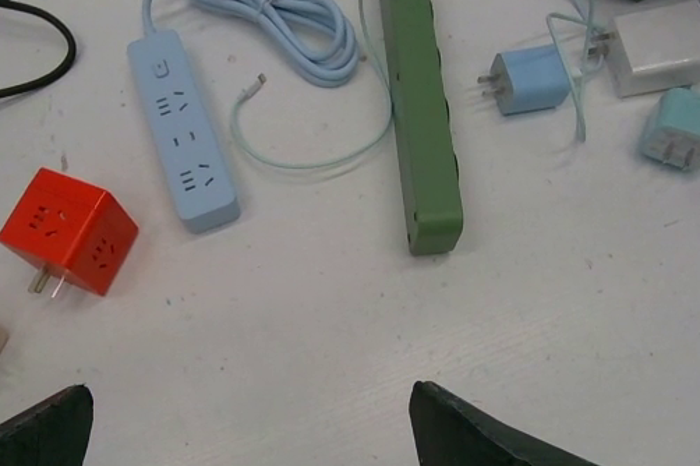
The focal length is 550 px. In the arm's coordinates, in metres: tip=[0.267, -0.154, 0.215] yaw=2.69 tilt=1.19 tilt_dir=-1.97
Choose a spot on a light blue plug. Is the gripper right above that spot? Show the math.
Light blue plug: pixel (681, 137)
Going straight down, the gripper lands at: (312, 450)
Gap right in the image ≈ 0.248 m
Gap up in the image ≈ 0.190 m
Image right, in the arm's axes = (cos(yaw), sin(yaw)) = (cos(2.69), sin(2.69)) = (-0.900, 0.436)
Image up, in the arm's axes = (-sin(yaw), cos(yaw)) = (-0.436, -0.900)
Move = gap right × image right + gap up × image up = 0.248 × (-0.900, 0.436) + 0.190 × (-0.436, -0.900) = (-0.306, -0.063) m
Goal = tip + move = (0.267, -0.154) + (-0.306, -0.063) = (-0.039, -0.217) m
Distance to move = √((-0.306)² + (-0.063)²) = 0.312 m
Lined up (within 0.02 m)? 0.312 ≥ 0.02, so no
